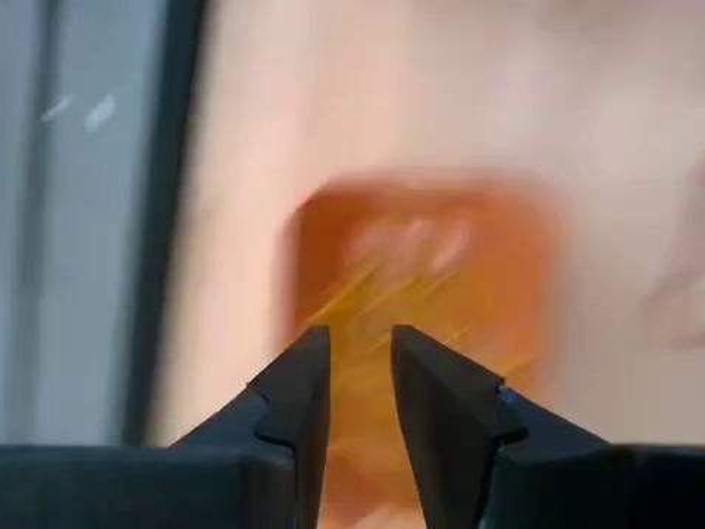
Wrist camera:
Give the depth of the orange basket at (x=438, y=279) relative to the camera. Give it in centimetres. 22.9
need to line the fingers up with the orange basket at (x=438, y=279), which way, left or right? right
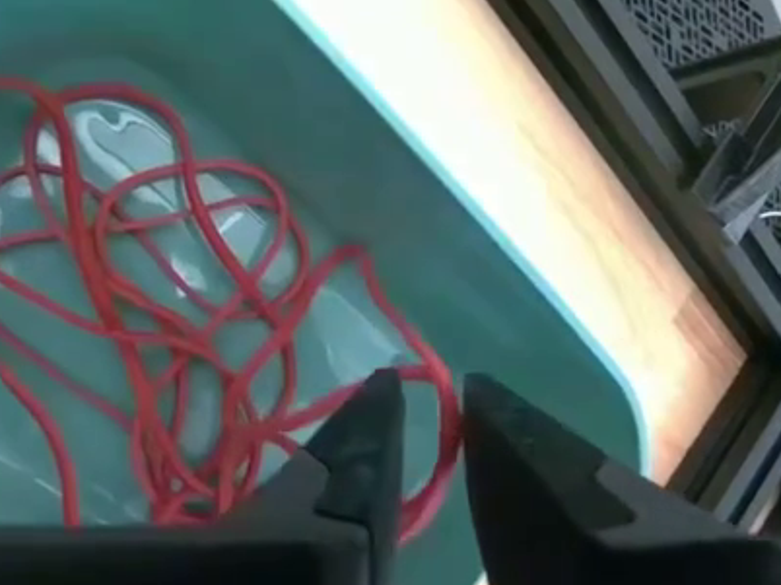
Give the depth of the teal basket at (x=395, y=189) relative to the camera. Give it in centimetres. 11.9
